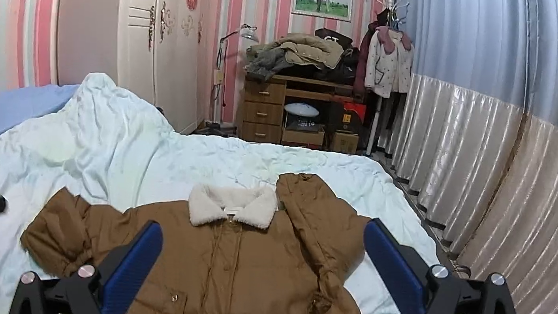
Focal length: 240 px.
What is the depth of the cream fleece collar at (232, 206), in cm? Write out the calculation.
True size ≈ 21.7 cm
Endpoints: (188, 206), (276, 207)
Size in pixels = √((276 − 188)² + (207 − 206)²) = 88 px
Distance from the camera = focal length × true size ÷ size in pixels = 240 × 21.7 ÷ 88 = 59.2 cm
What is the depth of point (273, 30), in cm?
223.4
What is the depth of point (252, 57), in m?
2.27
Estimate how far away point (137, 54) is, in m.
1.23
